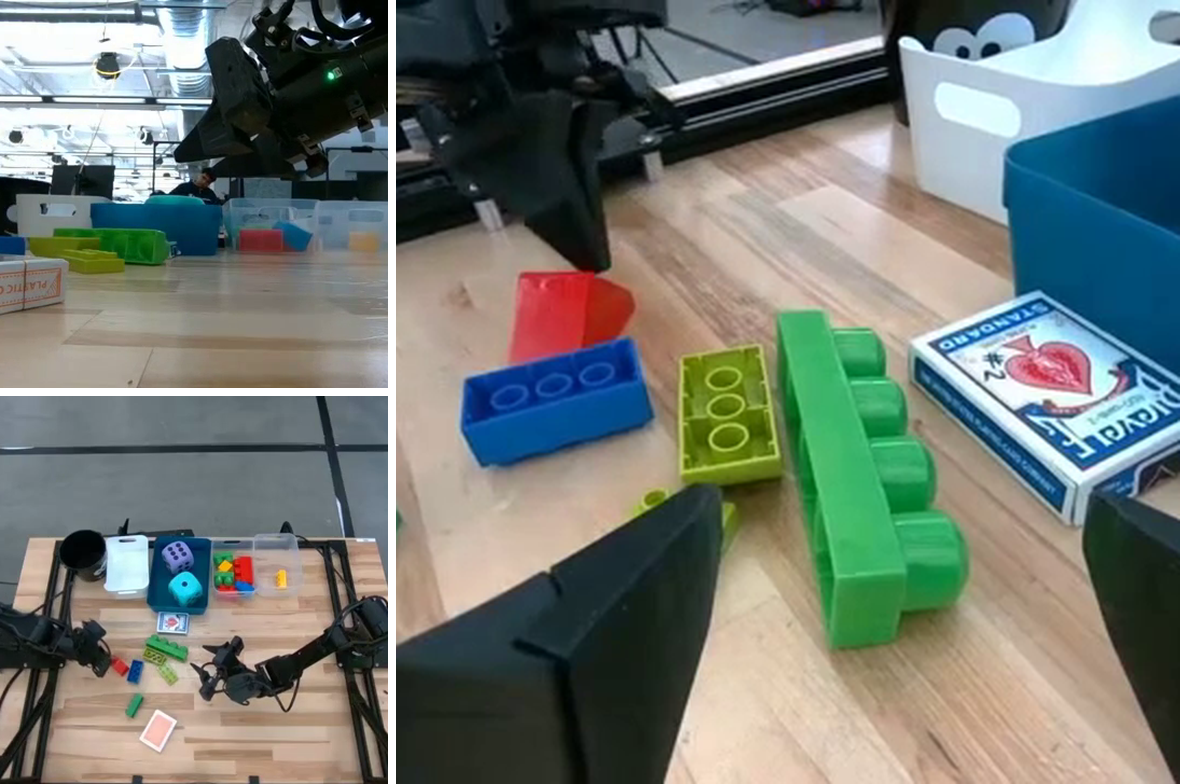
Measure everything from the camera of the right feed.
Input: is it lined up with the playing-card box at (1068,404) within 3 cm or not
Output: No
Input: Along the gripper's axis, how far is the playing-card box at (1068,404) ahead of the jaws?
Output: 127 mm
